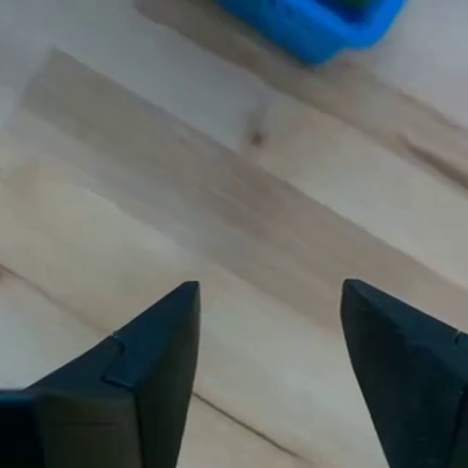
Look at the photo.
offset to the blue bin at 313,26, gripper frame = 1.1cm to the right; 6.9cm up; 4.3cm forward
